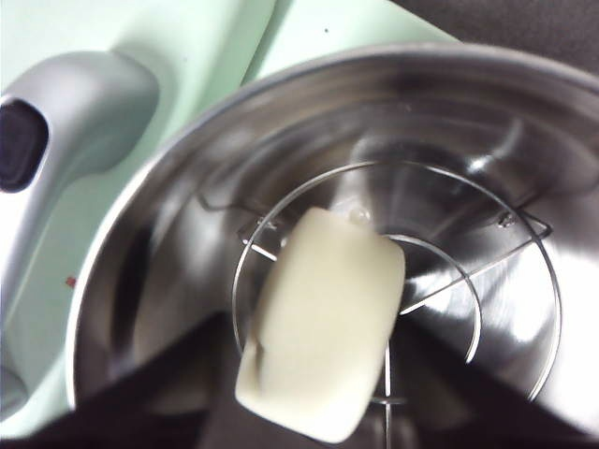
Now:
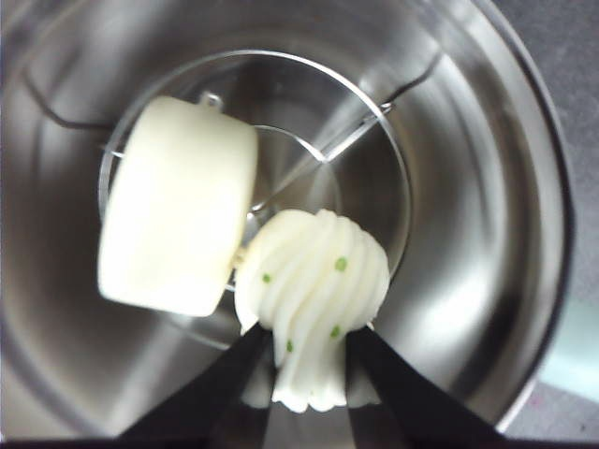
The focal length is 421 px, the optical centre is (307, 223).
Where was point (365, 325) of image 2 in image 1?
on the gripper
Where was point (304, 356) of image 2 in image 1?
out of view
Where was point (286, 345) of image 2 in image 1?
out of view
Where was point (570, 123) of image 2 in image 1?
out of view
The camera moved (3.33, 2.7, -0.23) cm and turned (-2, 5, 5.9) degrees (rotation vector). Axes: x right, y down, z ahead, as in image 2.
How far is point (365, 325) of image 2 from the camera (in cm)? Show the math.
Same point in image 1: it moves with the camera, so can't triangulate
Estimated depth ≈ 10.9 cm
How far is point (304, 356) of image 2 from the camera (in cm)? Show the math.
Same point in image 1: out of view, so can't triangulate
Estimated depth ≈ 10.8 cm
